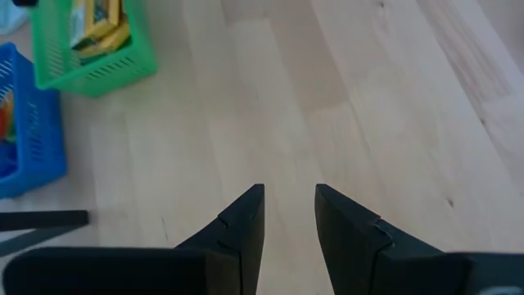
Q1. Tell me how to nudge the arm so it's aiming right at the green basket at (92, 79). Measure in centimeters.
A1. 19.0 left, 3.2 up

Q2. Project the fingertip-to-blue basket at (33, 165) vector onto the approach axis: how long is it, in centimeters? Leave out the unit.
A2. 13.7

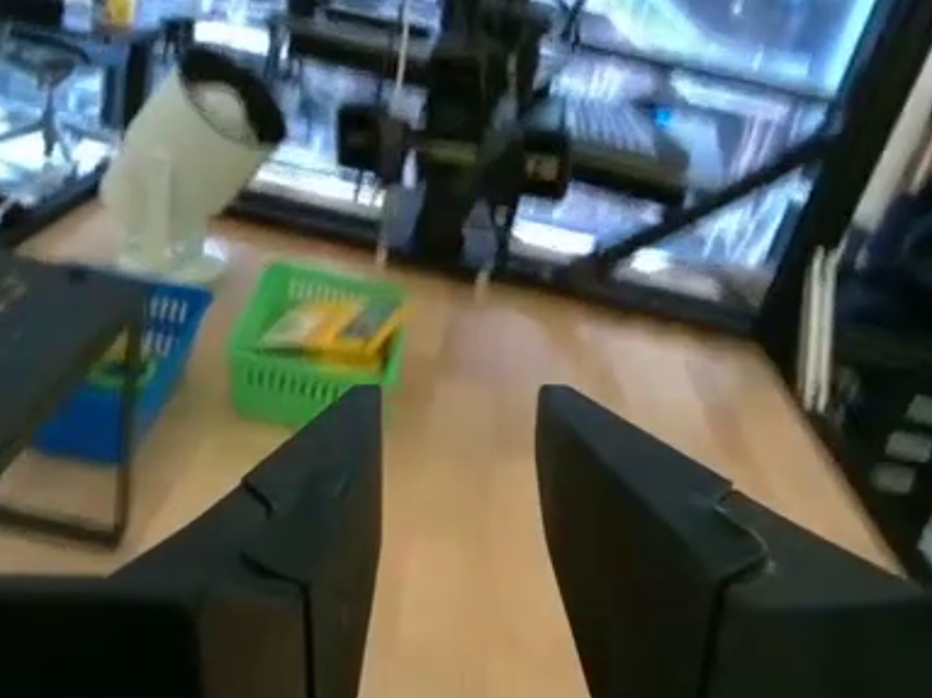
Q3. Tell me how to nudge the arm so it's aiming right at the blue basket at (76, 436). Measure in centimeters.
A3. 18.7 left, 18.0 down

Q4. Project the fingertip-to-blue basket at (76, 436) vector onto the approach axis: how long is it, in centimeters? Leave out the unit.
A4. 29.6

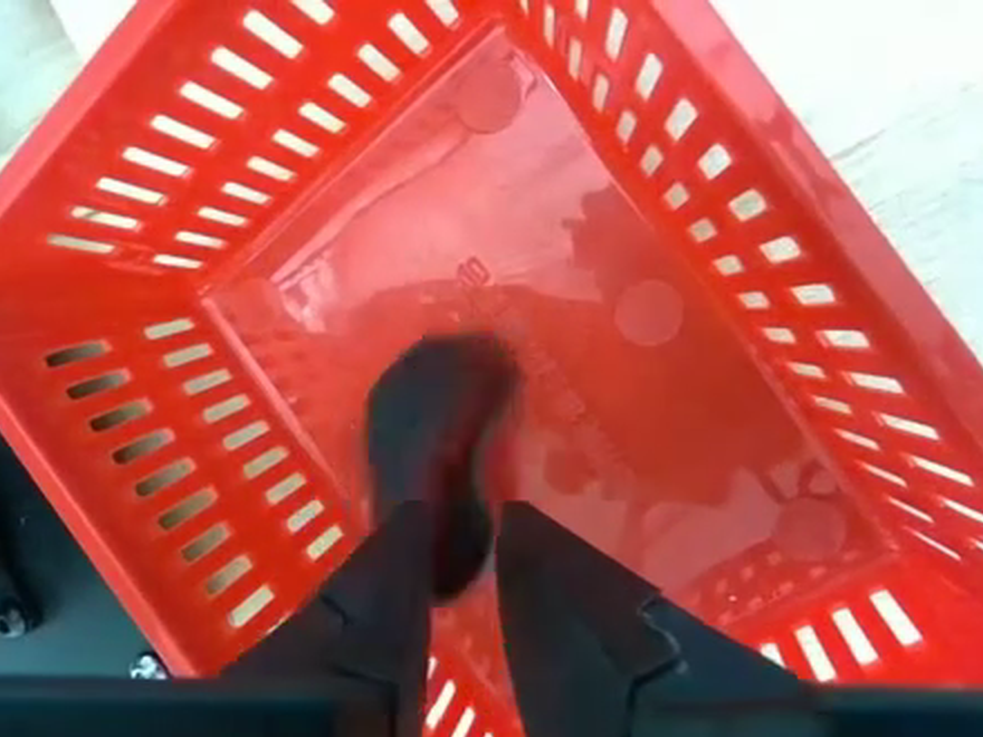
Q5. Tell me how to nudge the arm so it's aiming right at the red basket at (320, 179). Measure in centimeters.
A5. 2.5 left, 4.9 up

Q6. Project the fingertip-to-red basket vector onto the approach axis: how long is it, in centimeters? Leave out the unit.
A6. 5.9

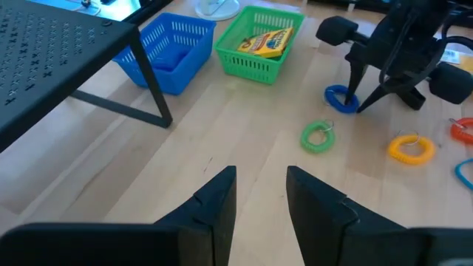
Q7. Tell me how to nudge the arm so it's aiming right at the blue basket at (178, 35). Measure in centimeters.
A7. 12.7 left, 7.9 up

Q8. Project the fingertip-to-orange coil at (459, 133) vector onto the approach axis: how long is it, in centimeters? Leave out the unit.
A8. 21.2

